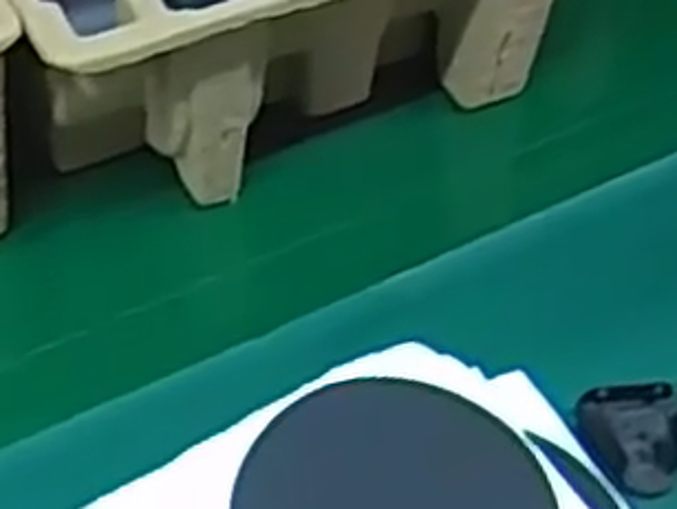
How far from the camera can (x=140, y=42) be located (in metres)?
0.478

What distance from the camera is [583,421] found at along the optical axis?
0.507 meters

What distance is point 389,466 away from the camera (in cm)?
44.2

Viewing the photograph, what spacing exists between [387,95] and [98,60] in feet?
0.599

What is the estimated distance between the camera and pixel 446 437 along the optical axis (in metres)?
0.449

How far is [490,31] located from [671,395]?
16.9 centimetres

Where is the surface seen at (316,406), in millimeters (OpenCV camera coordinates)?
(-7, 46, 451)

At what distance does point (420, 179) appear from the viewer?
0.634m

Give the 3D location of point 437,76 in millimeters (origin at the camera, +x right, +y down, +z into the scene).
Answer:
(43, -77, 624)

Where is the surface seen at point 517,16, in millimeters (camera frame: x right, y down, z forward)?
(73, -97, 584)

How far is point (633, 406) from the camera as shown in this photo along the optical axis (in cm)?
50.6

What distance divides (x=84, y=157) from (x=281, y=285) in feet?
0.312

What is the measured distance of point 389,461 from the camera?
44.3 centimetres

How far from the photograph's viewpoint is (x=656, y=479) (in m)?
0.495

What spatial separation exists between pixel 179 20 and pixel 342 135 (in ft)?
0.475

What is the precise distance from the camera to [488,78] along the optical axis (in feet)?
2.002
